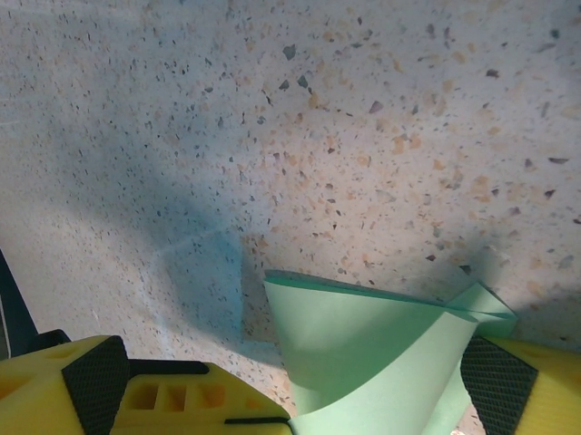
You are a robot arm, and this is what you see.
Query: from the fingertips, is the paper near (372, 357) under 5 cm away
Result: yep
